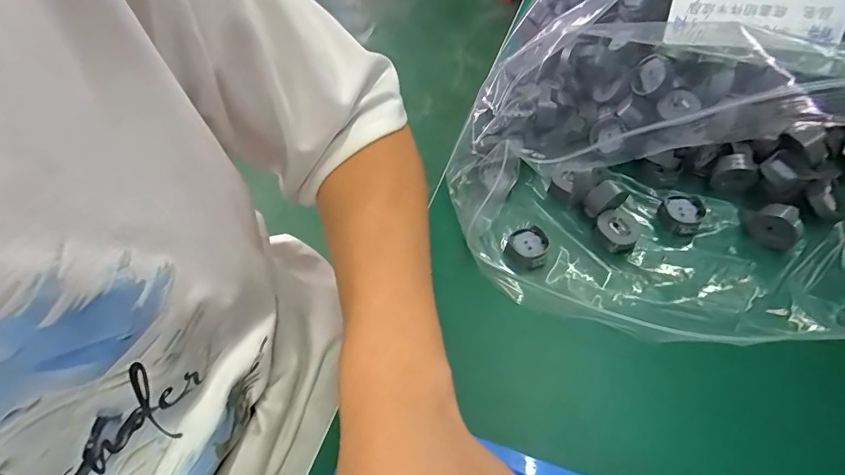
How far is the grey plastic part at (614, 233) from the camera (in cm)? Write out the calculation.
Edge pixels: (593, 231), (640, 231)
Actual span ≈ 3.1 cm
Span in the image = 640 - 593 = 47 px
Focal length ≈ 450 px
Distance = focal length × actual span / span in the image = 450 × 3.1 / 47 = 29.7 cm
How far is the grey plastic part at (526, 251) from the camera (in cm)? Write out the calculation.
Edge pixels: (504, 248), (547, 248)
Actual span ≈ 3.0 cm
Span in the image = 547 - 504 = 43 px
Distance = focal length × actual span / span in the image = 450 × 3.0 / 43 = 31.4 cm
